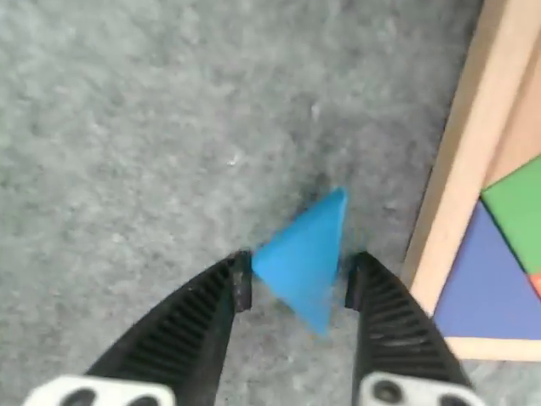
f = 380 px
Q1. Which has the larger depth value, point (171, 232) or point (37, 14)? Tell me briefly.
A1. Measured from the camera, the farther of point (171, 232) and point (37, 14) is point (171, 232).

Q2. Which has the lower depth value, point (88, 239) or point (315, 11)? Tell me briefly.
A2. Looking at point (88, 239) and point (315, 11), what sits nearer the lens is point (315, 11).

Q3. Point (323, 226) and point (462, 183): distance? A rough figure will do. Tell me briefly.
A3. The straight-line distance between point (323, 226) and point (462, 183) is 4 cm.

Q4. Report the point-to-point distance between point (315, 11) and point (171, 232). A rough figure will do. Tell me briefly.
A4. The segment joining point (315, 11) and point (171, 232) has a length of 7 cm.

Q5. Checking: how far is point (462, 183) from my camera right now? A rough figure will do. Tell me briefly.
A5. From where the picture was taken, point (462, 183) is about 10 cm away.

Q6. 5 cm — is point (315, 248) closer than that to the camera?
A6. No

